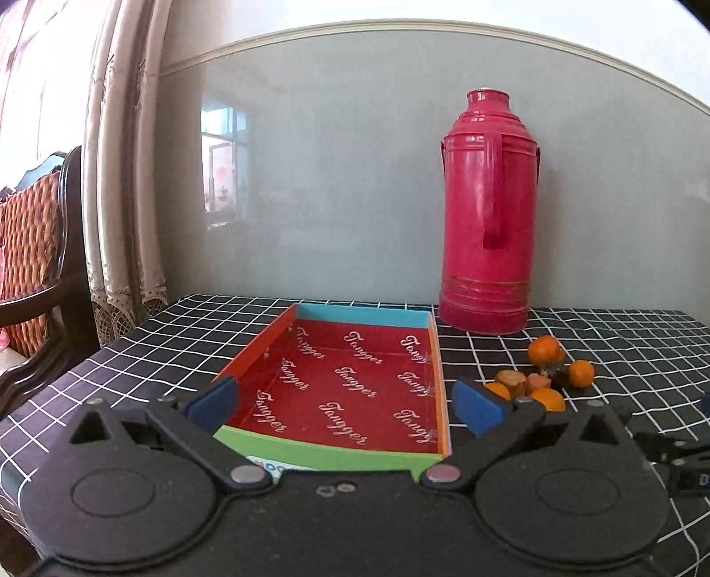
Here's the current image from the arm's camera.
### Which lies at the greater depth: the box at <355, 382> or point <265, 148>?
That's point <265, 148>.

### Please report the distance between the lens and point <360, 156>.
It's about 0.548 m away.

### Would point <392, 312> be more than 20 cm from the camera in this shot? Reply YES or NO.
YES

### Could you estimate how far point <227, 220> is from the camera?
Its depth is about 0.623 m.

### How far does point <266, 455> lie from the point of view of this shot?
Somewhere near 0.175 m.

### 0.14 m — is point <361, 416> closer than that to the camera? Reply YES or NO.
NO

